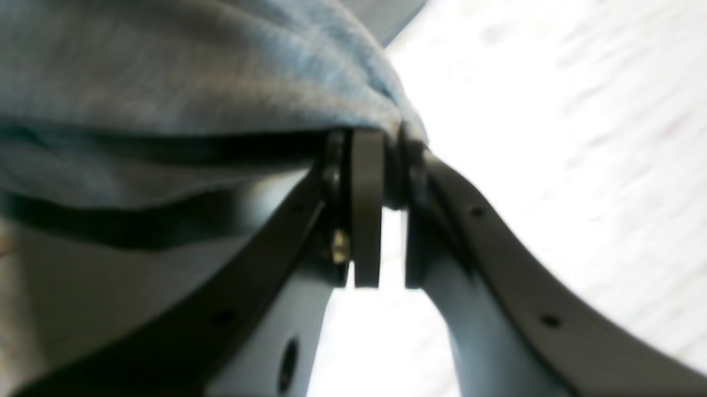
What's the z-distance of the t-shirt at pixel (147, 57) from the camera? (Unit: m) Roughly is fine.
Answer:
0.14 m
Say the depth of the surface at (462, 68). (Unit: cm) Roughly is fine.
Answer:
25 cm
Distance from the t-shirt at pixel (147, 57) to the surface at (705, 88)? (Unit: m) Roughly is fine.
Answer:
0.39 m
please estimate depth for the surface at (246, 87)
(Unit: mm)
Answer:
128 mm
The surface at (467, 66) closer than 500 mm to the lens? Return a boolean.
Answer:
true
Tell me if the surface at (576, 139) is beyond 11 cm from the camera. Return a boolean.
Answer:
true
